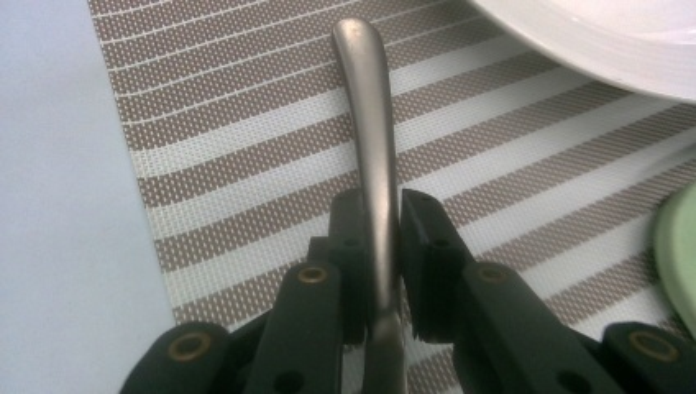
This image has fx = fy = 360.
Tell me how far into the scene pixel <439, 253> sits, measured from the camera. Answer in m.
About 0.074m from the camera.
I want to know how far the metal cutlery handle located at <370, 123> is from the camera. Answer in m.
The depth is 0.104m.
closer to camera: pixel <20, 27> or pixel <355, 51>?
It looks like pixel <355, 51> is nearer.
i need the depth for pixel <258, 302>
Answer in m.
Close to 0.115m.
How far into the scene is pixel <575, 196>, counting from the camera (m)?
I'd say 0.134m.
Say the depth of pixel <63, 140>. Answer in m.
I'd estimate 0.127m.
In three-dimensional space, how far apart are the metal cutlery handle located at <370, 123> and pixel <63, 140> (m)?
It's about 0.112m.
